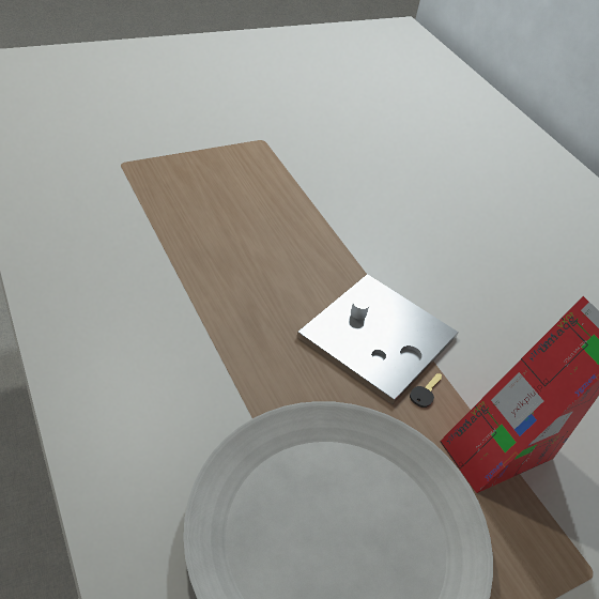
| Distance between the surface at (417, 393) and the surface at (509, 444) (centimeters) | 12 |
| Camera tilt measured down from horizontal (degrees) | 45 |
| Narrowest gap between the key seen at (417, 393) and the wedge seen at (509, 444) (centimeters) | 4 |
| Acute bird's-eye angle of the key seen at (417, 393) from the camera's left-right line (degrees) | 52 |
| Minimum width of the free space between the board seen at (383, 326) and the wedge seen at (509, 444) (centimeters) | 6 |
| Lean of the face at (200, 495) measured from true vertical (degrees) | 61 |
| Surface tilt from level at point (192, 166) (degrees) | 0 |
